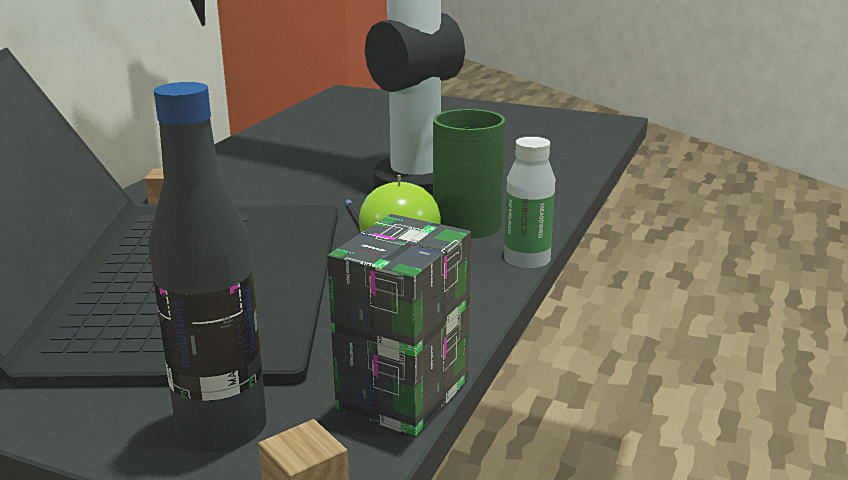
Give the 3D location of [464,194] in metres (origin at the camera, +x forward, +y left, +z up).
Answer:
(0.844, -0.039, 0.044)

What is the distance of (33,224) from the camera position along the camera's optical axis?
738 millimetres

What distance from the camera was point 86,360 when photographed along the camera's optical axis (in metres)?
0.640

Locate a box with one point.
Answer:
(400, 321)

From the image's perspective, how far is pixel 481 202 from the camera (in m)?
0.849

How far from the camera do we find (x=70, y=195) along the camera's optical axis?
0.811 metres

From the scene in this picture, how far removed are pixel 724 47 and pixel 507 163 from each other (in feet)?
8.457

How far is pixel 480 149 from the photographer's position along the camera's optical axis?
0.826 meters

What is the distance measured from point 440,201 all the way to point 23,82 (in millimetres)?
418

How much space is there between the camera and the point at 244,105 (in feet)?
9.465

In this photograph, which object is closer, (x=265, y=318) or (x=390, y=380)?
(x=390, y=380)

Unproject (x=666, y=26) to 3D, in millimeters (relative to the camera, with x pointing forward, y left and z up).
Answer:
(3559, -992, 873)

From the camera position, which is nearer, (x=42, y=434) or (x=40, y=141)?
(x=42, y=434)

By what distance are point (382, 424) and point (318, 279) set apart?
0.672 ft

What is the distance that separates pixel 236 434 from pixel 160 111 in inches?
8.37

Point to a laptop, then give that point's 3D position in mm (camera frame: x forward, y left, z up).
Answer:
(103,262), at (790, 291, -20)

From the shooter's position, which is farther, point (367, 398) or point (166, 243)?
point (367, 398)

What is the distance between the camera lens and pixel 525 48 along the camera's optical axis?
4.393 meters

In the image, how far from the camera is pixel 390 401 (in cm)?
57.3
